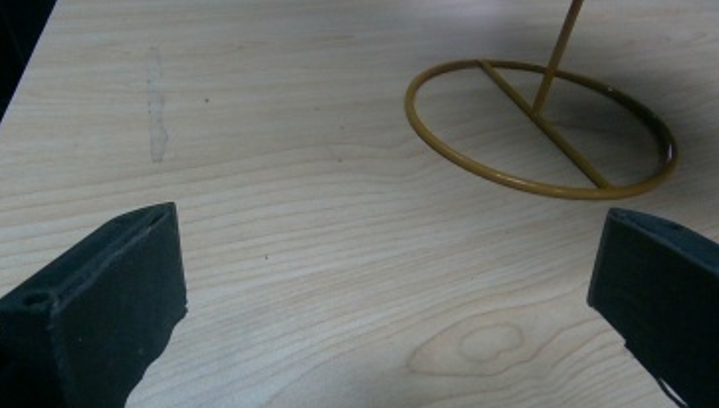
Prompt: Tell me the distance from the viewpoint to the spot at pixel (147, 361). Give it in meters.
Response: 0.077 m.

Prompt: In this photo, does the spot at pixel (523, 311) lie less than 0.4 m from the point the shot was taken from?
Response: Yes.

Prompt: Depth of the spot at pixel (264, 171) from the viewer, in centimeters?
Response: 21.8 cm.

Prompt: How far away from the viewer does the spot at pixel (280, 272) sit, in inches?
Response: 6.7 in.

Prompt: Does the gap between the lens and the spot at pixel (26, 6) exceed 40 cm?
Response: Yes.

